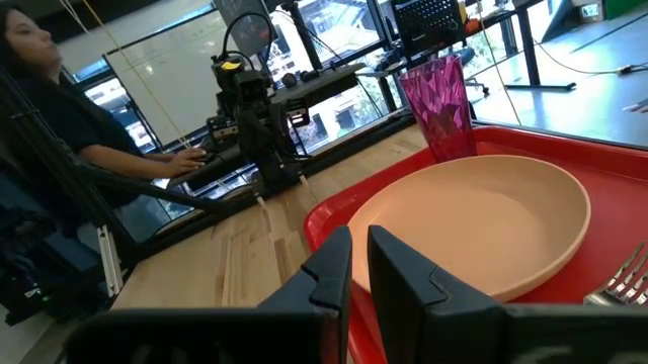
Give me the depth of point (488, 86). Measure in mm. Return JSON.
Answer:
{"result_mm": 3414}
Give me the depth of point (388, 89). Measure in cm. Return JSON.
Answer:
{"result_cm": 281.3}
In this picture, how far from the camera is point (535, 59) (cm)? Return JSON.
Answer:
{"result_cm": 299.7}
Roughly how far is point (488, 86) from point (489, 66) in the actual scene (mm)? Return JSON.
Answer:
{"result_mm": 243}
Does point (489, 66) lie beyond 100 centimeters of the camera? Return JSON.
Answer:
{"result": true}
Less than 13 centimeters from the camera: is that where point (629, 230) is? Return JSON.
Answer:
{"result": false}
